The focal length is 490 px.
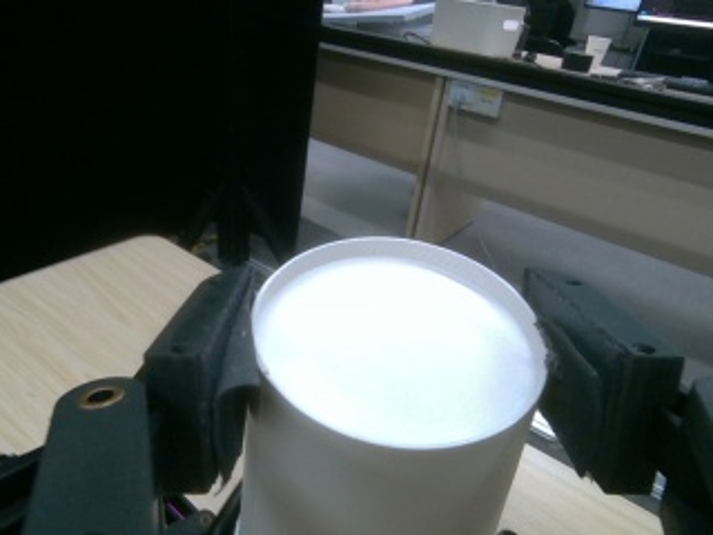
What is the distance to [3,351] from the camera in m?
0.354

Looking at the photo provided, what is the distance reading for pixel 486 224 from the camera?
1.976 metres

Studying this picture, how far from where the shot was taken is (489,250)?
1794mm

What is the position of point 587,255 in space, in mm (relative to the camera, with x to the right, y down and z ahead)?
(859, -45, 1825)

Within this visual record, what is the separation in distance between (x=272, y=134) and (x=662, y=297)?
4.453 ft

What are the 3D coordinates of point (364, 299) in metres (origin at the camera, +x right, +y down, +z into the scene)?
(0.001, 0.006, 0.095)

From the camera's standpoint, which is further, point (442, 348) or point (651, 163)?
point (651, 163)

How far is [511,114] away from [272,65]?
0.662 meters

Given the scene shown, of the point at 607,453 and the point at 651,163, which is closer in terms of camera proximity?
the point at 607,453

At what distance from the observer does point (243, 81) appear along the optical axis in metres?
1.162

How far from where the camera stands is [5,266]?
0.983 metres

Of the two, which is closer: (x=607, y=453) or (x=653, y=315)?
(x=607, y=453)

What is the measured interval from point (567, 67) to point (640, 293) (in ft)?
2.582

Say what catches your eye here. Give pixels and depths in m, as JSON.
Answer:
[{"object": "top cup", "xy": [395, 357], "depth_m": 0.085}]

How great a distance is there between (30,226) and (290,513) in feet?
3.744

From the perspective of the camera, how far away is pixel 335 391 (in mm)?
77

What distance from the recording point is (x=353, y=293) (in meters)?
0.096

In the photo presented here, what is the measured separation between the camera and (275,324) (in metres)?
0.088
